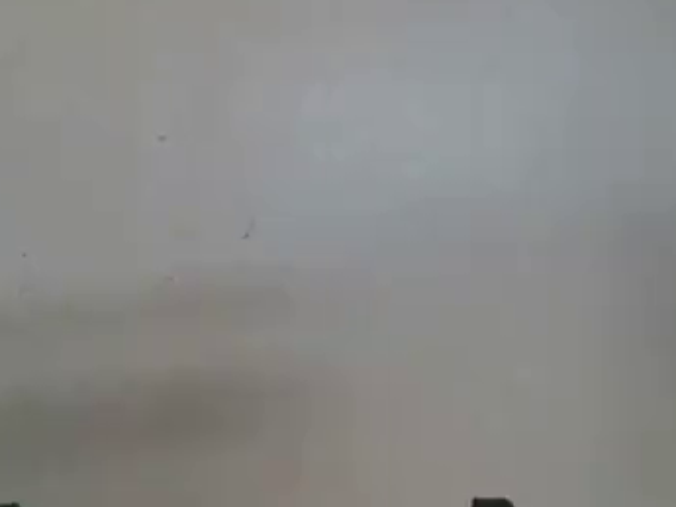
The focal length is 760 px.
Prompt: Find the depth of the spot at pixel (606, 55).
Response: 60.3 cm

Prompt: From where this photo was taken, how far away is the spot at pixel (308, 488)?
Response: 61.7 cm

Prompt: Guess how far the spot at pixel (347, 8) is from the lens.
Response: 59.0 cm

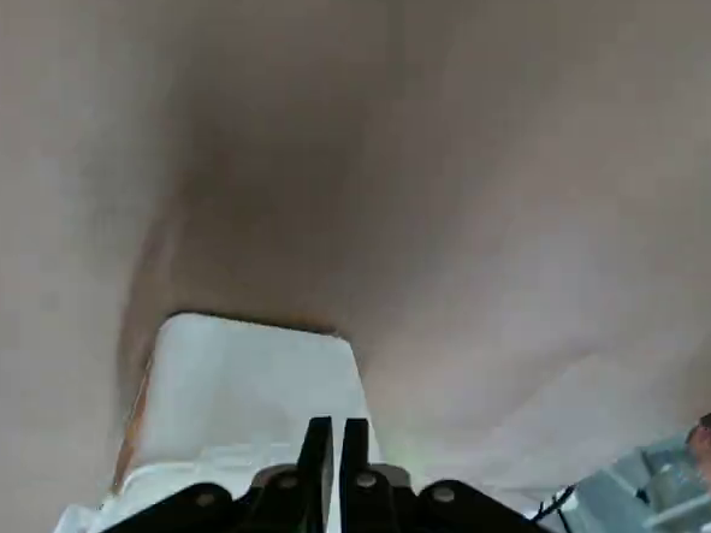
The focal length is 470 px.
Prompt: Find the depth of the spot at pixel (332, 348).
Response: 32.4 cm

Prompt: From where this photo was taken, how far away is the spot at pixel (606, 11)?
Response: 19.6 cm

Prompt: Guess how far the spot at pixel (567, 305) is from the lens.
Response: 35.9 cm

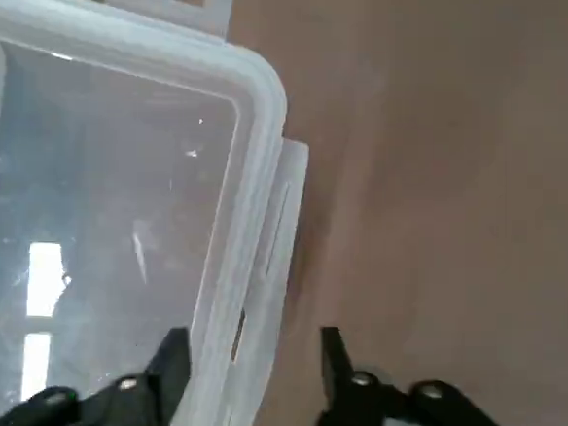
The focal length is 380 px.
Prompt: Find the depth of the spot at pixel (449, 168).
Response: 24.3 cm

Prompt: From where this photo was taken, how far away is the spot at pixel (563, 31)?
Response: 22.9 cm

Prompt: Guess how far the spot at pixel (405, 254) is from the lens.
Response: 25.4 cm

